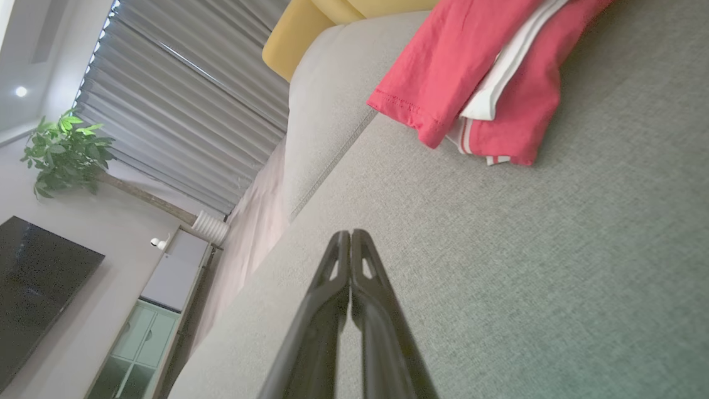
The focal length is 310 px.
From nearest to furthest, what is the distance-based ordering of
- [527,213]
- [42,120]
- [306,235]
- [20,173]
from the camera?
[527,213] < [306,235] < [20,173] < [42,120]

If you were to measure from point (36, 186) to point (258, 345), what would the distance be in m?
3.514

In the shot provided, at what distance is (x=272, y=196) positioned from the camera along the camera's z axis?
100.93 inches

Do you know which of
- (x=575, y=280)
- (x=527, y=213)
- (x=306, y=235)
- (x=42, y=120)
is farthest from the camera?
(x=42, y=120)

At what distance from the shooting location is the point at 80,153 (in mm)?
2805

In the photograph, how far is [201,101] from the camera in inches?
138.78

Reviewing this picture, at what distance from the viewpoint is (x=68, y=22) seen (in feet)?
9.592

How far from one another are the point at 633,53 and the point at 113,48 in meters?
4.236

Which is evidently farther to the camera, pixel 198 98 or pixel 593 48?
pixel 198 98

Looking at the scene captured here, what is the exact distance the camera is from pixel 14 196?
95.14 inches

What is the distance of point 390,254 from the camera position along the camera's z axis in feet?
0.764

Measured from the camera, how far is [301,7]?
97.15 inches

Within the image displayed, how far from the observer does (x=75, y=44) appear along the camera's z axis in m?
3.026

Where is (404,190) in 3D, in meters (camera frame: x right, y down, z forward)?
(0.042, -0.007, 0.261)

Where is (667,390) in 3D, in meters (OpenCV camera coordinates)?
(0.109, 0.066, 0.100)

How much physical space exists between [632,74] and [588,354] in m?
0.144

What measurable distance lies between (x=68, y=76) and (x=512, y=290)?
4.513 metres

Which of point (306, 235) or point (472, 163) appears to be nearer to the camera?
point (472, 163)

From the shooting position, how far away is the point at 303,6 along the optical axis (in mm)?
2461

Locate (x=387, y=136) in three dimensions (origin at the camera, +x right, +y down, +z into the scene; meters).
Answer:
(0.037, -0.071, 0.351)

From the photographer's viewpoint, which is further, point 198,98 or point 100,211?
point 198,98

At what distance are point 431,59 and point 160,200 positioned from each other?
376.2cm

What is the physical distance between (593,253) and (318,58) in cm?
156.1
